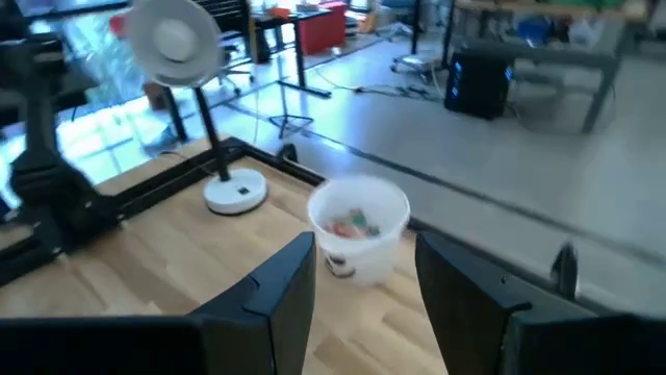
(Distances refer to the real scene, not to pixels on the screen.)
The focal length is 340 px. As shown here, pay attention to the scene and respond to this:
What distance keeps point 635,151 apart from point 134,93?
411.1 cm

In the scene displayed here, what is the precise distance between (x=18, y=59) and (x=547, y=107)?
346.4 centimetres

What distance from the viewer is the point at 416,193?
6.850ft

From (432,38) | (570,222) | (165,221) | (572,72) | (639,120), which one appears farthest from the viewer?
(432,38)

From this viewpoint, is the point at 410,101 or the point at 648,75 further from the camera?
the point at 648,75

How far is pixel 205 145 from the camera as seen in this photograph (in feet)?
2.88

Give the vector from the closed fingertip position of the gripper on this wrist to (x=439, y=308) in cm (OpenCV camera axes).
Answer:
(1.5, 1.3, -2.2)

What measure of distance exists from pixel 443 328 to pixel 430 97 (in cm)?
340.7

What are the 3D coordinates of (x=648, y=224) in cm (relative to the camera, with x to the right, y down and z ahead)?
(168.3, 20.0, 182.5)

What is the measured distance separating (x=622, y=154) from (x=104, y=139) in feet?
12.86

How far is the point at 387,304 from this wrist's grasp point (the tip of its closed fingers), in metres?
0.41

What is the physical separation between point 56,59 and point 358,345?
1.809ft

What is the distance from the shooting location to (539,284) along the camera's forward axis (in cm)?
49.8

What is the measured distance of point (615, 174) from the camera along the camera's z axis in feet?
7.20

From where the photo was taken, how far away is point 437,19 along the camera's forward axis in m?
4.22

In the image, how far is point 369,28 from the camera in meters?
4.72

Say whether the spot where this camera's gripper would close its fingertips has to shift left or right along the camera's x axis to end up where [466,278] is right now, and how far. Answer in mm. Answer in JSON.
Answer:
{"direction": "right", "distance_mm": 17}

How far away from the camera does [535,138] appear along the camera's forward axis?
8.506 feet

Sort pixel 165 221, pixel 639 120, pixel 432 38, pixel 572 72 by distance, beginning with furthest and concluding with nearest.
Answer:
pixel 432 38
pixel 572 72
pixel 639 120
pixel 165 221

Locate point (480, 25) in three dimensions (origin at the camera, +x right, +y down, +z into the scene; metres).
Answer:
(1.269, -1.466, 3.036)

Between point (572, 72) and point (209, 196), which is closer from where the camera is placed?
point (209, 196)

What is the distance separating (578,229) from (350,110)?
1.96 metres

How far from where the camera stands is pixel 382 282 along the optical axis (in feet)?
1.72

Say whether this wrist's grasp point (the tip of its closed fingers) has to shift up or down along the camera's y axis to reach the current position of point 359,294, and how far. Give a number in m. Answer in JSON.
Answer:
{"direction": "down", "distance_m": 0.141}

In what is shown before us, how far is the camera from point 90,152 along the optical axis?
2548 mm

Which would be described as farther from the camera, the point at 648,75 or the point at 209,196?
the point at 648,75

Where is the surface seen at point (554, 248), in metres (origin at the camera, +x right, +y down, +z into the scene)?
(1.086, 0.307, 1.702)
